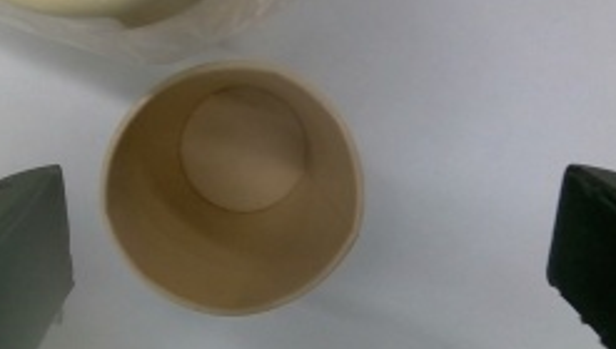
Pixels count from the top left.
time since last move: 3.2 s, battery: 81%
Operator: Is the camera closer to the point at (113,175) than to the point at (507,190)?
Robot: Yep.
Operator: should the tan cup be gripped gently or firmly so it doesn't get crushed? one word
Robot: gently
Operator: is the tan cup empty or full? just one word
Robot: empty
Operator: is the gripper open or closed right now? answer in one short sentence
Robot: the gripper is open.
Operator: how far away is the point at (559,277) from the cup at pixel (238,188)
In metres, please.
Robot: 0.150 m.
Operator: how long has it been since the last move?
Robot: 3.2 seconds
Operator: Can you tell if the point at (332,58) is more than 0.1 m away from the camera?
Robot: Yep.
